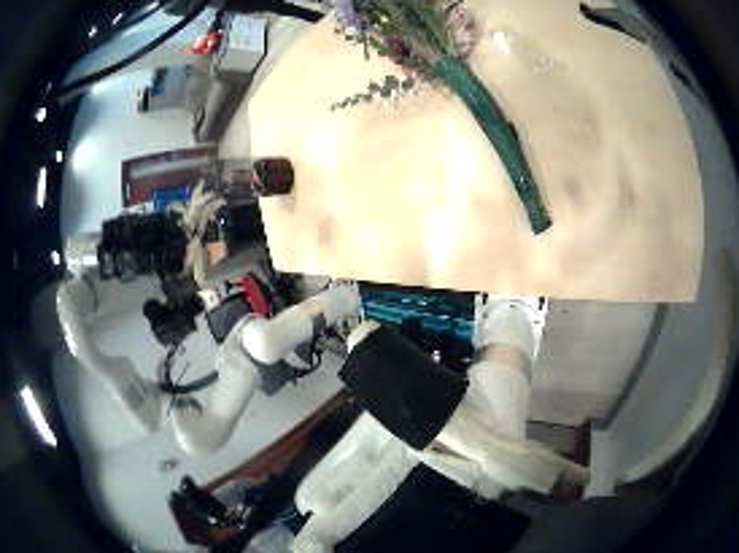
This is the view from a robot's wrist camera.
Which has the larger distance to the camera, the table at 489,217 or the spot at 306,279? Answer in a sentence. The spot at 306,279 is further away.
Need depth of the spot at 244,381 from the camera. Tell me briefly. Somewhere near 0.367 m.
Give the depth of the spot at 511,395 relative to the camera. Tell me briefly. Approximately 0.176 m.
